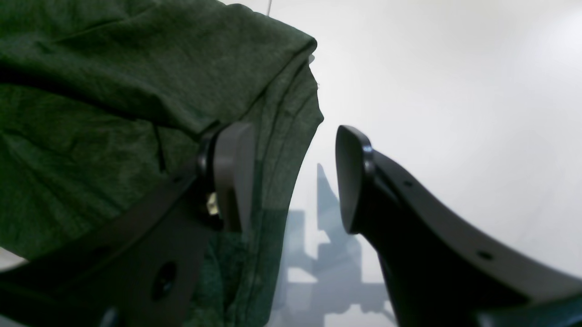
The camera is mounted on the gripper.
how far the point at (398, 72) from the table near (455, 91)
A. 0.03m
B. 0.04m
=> B.
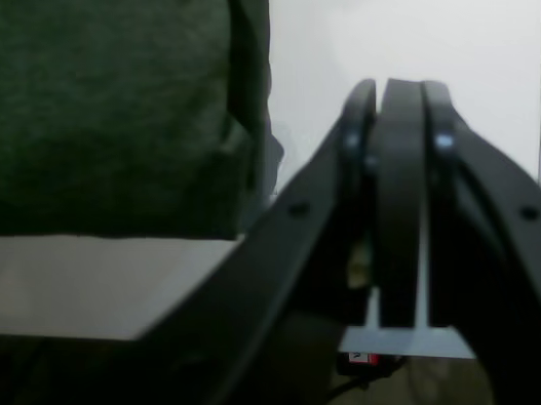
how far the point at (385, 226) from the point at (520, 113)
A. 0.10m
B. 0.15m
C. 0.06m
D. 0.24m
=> A.
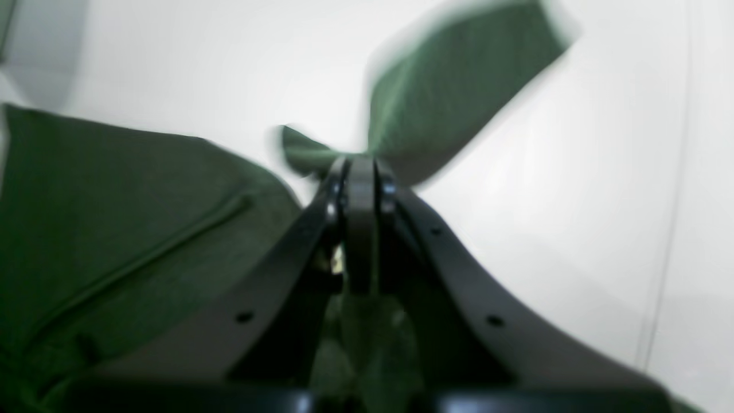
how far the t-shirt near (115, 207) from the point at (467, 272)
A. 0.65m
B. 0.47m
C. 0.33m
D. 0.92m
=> C.
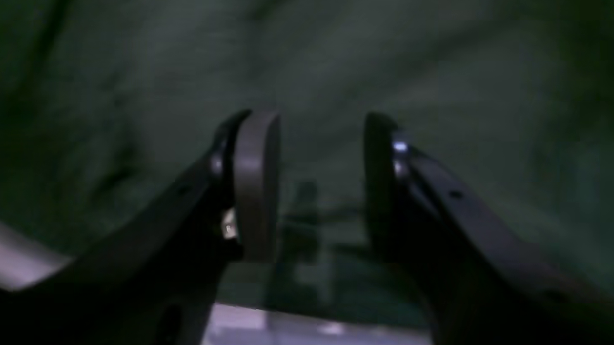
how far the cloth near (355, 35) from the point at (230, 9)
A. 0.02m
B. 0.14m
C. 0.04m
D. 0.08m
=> D.
